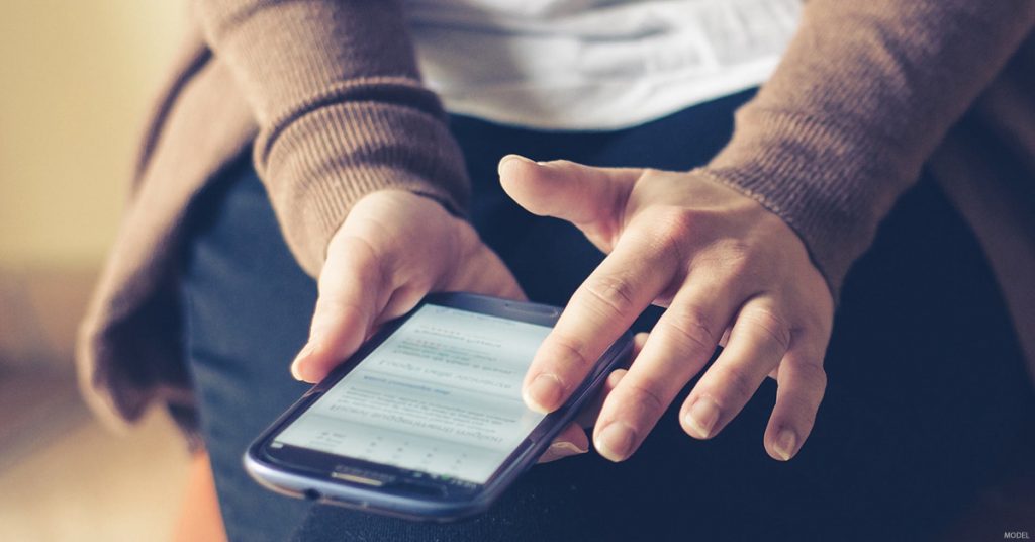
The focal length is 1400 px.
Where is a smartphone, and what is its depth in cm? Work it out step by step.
Pixel: (425, 415)
Opposite edges: (260, 483), (627, 334)
Apparent size = √((627 − 260)² + (483 − 334)²) = 396 px
Real size ≈ 12.0 cm
Depth = focal length × real size / apparent size = 1400 × 12.0 / 396 = 42.4 cm
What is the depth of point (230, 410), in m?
0.554
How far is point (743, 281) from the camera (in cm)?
44.4
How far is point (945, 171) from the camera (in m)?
0.524
